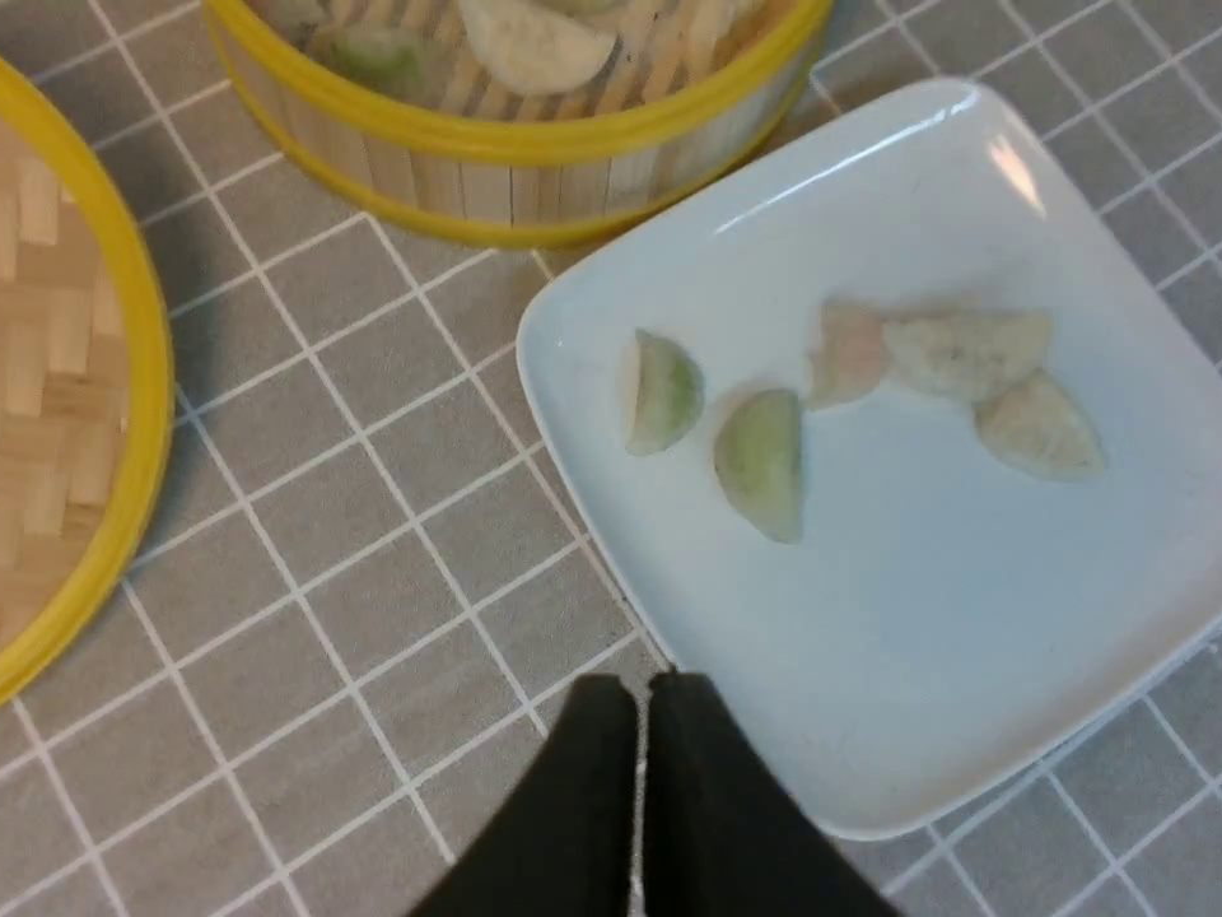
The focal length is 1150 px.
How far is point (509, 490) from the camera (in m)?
0.425
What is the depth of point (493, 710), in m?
0.400
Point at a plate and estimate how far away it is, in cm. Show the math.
Location: (985, 596)
Opposite edges: (713, 186), (1090, 720)
Size in pixels = sqrt((1090 - 713)**2 + (720 - 186)**2) = 654 px
Physical size ~ 24.1 cm
Depth = focal length * physical size / size in pixels = 1150 * 24.1 / 654 = 42.4 cm
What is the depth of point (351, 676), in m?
0.400
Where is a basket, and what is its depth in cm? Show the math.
Location: (516, 182)
Opposite edges: (259, 123), (777, 123)
Size in pixels = 777 - 259 = 518 px
Physical size ~ 20.2 cm
Depth = focal length * physical size / size in pixels = 1150 * 20.2 / 518 = 44.8 cm
